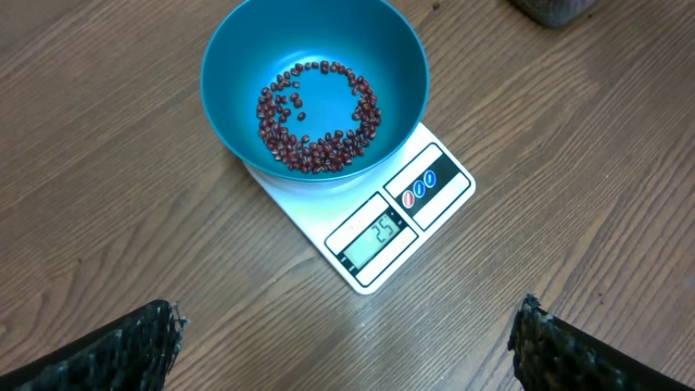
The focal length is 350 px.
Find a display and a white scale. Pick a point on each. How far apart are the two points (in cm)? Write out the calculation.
Display: at (361, 251), depth: about 30.7 cm
White scale: at (367, 216), depth: about 31.2 cm
Difference across the image: about 3.0 cm
Depth difference = 31.2 - 30.7 = 0.5 cm
Total distance = sqrt(difference across the image^2 + depth difference^2) = sqrt(3.0^2 + 0.5^2) = 3.0 cm
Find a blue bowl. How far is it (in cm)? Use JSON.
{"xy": [276, 33], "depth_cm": 29.8}
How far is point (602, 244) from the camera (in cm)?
33.6
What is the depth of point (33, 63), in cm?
36.3
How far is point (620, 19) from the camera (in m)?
0.407
